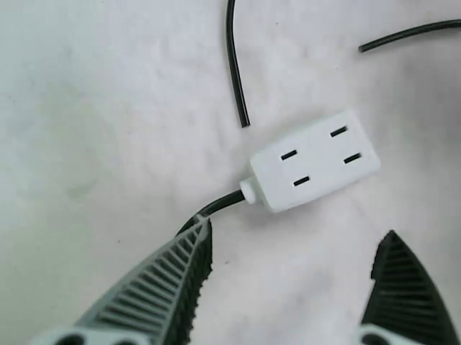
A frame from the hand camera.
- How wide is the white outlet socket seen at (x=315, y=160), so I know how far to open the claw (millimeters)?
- 29 millimeters
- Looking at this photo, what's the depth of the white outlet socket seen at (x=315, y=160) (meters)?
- 0.131 meters
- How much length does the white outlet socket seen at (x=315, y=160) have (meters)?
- 0.055 meters
